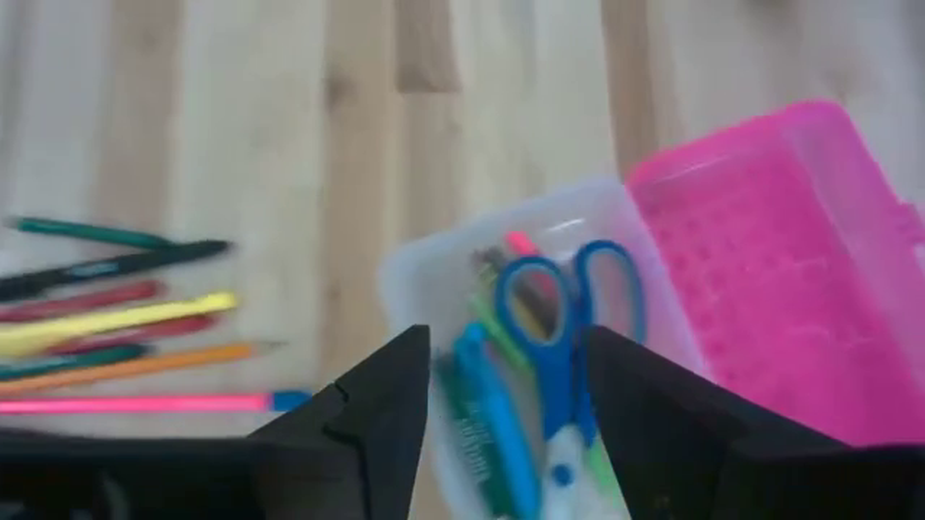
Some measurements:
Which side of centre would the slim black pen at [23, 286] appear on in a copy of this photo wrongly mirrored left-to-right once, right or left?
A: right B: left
A
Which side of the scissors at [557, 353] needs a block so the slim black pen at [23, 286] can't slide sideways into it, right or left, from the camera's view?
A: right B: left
B
